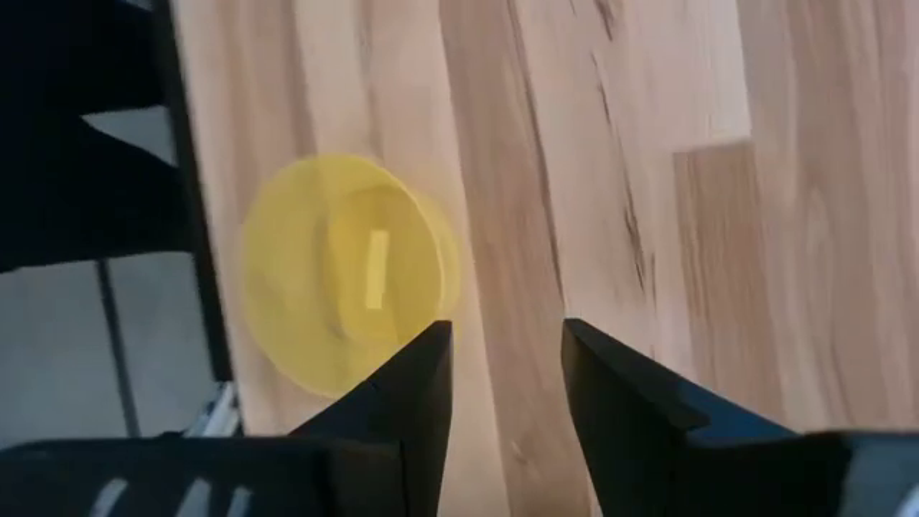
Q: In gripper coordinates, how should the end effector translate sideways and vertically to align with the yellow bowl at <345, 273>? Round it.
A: The in-plane displacement from the gripper axis to the yellow bowl at <345, 273> amounts to 0.08 metres left and 0.05 metres down.
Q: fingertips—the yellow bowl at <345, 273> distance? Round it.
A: Straight-line range from the fingertips to the yellow bowl at <345, 273>: 0.19 metres.
